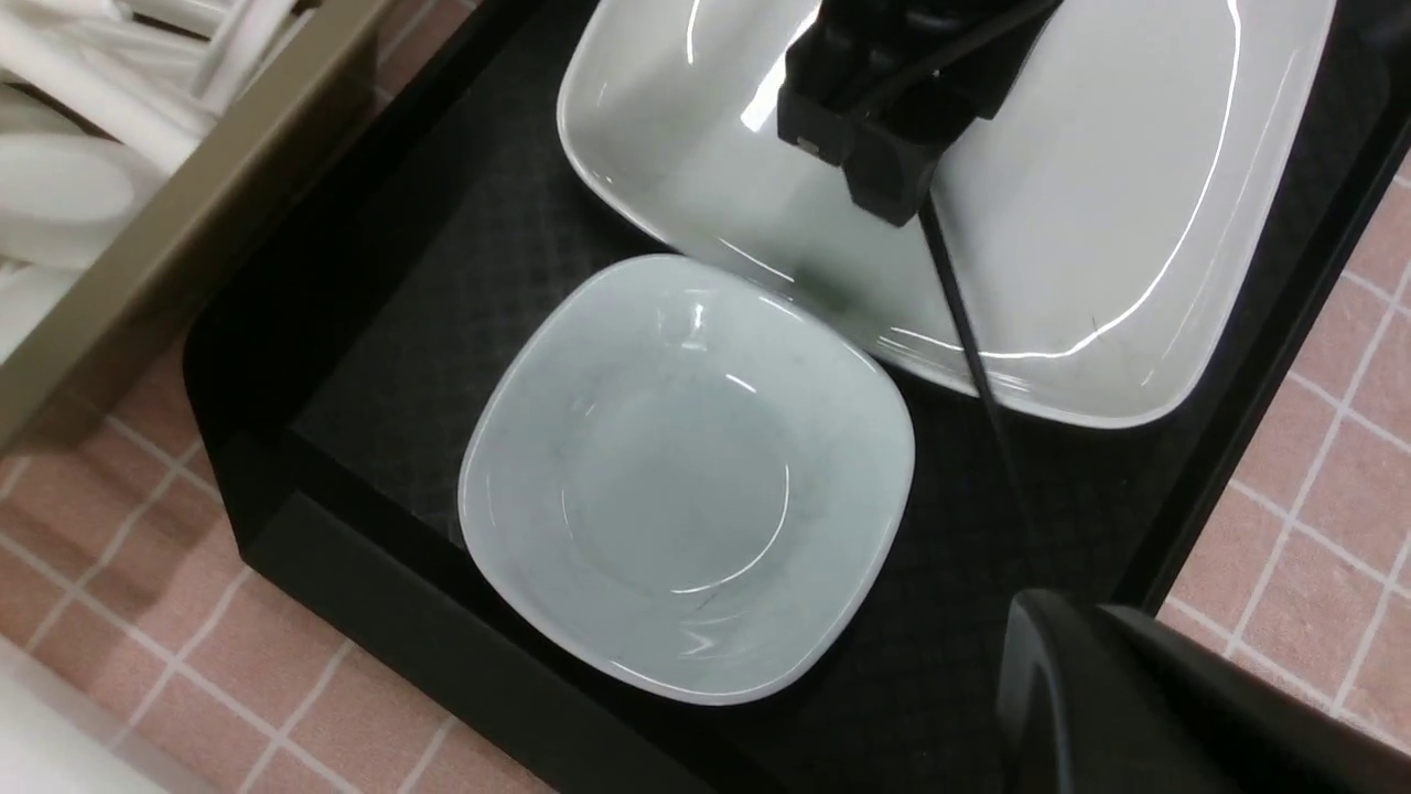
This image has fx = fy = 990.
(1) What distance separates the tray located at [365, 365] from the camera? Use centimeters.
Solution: Seen from the camera, the tray located at [365, 365] lies at a depth of 33 cm.
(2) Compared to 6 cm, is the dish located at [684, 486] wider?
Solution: yes
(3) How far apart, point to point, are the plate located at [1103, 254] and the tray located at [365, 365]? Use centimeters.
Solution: The straight-line distance between the plate located at [1103, 254] and the tray located at [365, 365] is 26 cm.
